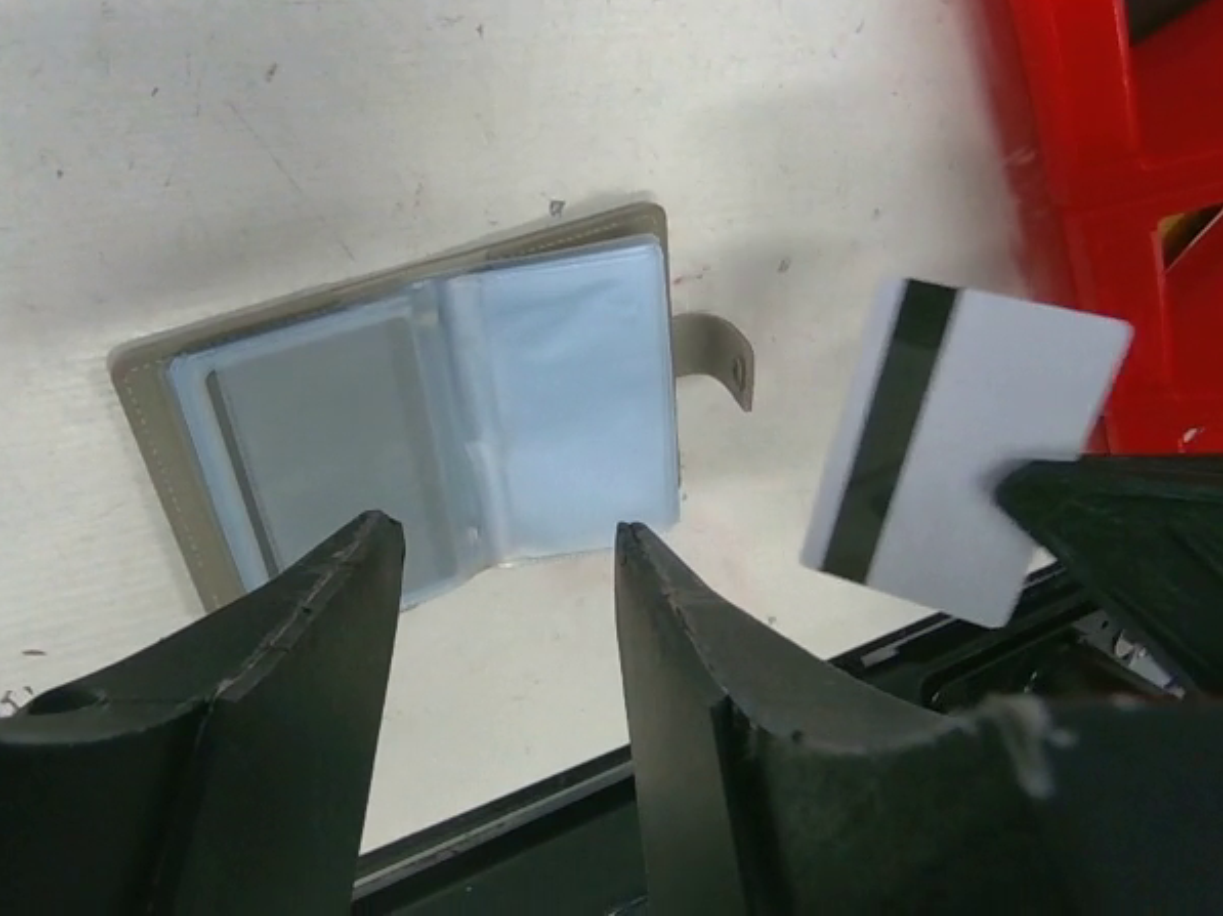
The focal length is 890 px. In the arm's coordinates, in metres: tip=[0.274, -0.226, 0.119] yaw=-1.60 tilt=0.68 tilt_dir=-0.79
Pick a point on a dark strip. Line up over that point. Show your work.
Dark strip: at (926, 300)
Going straight down, the gripper lands at: (327, 361)
Gap right in the picture ~ 0.119 m
Gap up in the picture ~ 0.022 m
Picture right, in the arm's axes = (cos(yaw), sin(yaw)) = (cos(-1.60), sin(-1.60)) = (-0.029, -1.000)
Picture up, in the arm's axes = (-sin(yaw), cos(yaw)) = (1.000, -0.029)
Move = gap right * picture right + gap up * picture up = 0.119 * (-0.029, -1.000) + 0.022 * (1.000, -0.029) = (0.019, -0.120) m
New position = tip + move = (0.274, -0.226) + (0.019, -0.120) = (0.293, -0.346) m
Length of the move = sqrt(0.019**2 + (-0.120)**2) = 0.121 m
Lined up before the move (within 0.02 m)? 0.121 >= 0.02, so no
